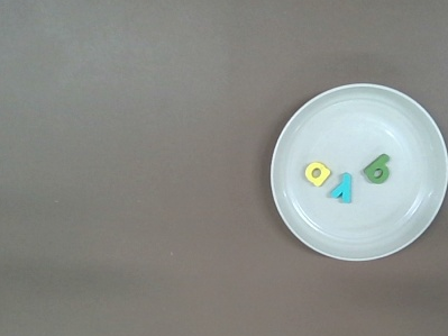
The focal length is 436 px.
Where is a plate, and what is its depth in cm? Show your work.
Location: (360, 171)
Opposite edges: (359, 83), (359, 261)
Span in pixels = 261 - 83 = 178 px
Physical span ≈ 20.0 cm
Distance from the camera = focal length · physical span / span in pixels = 436 · 20.0 / 178 = 49.0 cm
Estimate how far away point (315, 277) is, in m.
0.538
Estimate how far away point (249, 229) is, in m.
0.526
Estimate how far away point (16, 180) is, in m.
0.518
